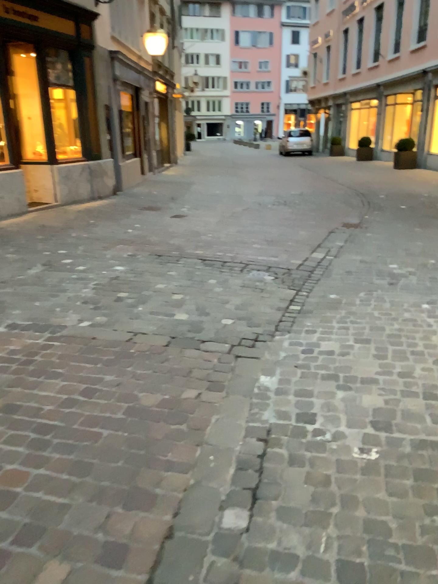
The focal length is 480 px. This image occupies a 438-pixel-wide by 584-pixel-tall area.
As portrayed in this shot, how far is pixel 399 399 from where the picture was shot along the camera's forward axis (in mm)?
2404

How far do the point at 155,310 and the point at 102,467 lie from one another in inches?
71.8

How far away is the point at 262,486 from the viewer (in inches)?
73.0

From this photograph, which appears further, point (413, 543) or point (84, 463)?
point (84, 463)

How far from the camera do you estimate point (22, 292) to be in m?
4.18

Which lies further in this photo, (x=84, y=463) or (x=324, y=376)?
(x=324, y=376)

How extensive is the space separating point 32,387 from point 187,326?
1172 mm

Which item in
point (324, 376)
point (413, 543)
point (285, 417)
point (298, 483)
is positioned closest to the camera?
point (413, 543)

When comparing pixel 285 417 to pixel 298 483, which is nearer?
pixel 298 483

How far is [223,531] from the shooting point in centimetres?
165

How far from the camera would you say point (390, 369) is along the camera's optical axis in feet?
8.89

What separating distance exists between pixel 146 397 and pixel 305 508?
1.04 meters

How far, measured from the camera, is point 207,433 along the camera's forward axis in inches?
86.3

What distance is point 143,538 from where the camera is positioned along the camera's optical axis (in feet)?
5.28

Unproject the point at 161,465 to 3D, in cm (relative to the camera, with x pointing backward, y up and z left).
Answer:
(-197, -74, 23)

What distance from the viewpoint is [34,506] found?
68.3 inches

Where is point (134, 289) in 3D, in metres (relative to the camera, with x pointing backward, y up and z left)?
(-4.17, -0.04, 0.72)

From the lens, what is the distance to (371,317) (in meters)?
3.49

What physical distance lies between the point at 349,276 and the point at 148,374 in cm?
250

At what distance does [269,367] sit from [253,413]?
0.50 m

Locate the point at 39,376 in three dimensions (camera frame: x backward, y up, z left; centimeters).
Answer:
(-266, -50, 99)

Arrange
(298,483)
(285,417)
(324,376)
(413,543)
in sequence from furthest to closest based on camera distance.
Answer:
(324,376), (285,417), (298,483), (413,543)

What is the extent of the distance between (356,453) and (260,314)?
170 centimetres
